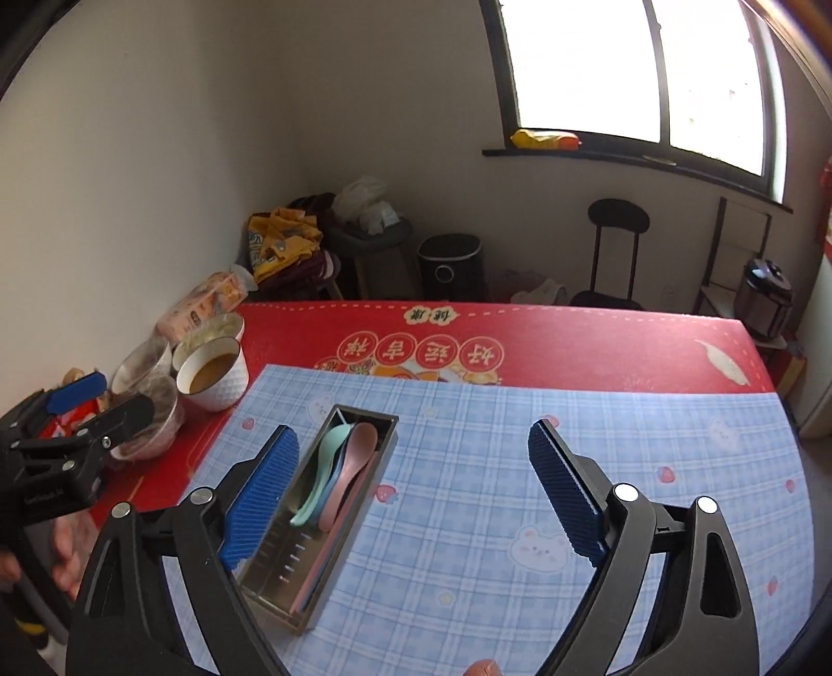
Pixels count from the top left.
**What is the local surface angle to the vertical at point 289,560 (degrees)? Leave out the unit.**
88

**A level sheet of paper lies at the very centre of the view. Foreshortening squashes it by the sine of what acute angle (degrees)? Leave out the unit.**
39

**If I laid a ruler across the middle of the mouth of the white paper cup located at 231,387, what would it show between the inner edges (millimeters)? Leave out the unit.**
139

